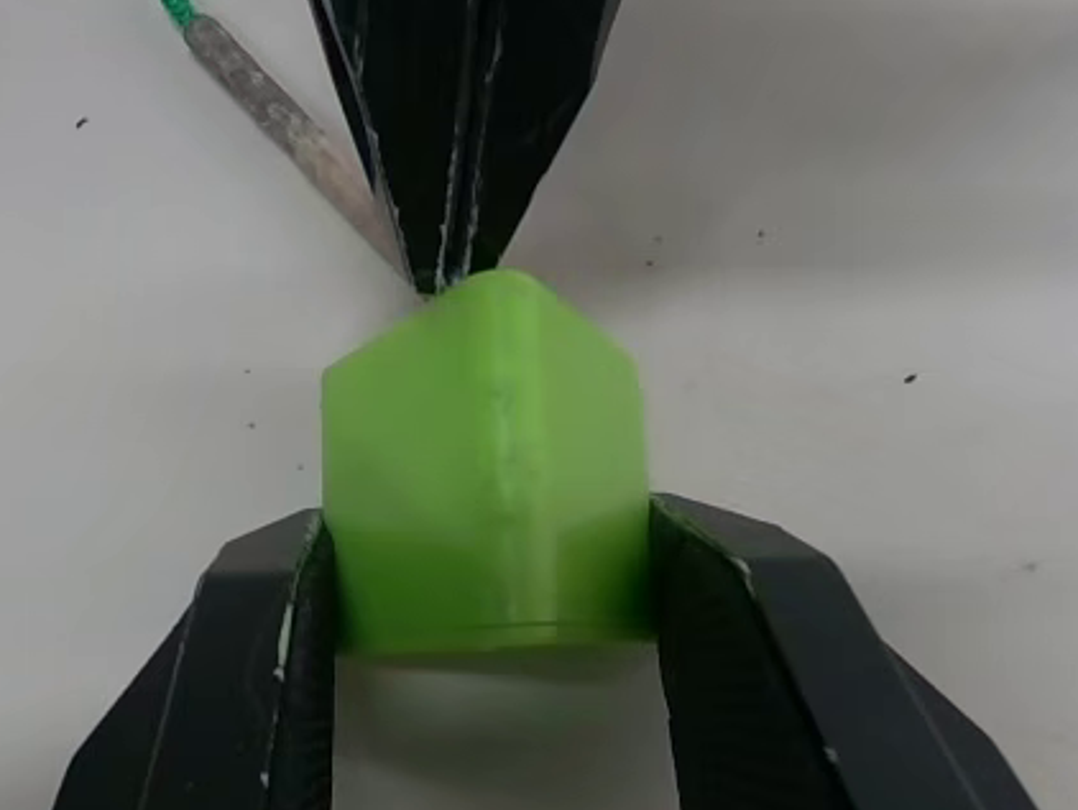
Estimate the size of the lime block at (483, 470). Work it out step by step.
Real size ≈ 3.0 cm
Opposite edges: (468, 277), (499, 654)
Apparent size = √((499 − 468)² + (654 − 277)²) = 378 px
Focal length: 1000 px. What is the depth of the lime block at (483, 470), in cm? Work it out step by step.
Distance = focal length × real size / apparent size = 1000 × 3.0 / 378 = 7.9 cm
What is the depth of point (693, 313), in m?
0.109
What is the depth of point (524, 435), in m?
0.078
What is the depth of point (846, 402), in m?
0.106
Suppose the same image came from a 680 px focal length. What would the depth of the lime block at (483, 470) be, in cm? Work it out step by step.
Distance = focal length × real size / apparent size = 680 × 3.0 / 378 = 5.4 cm
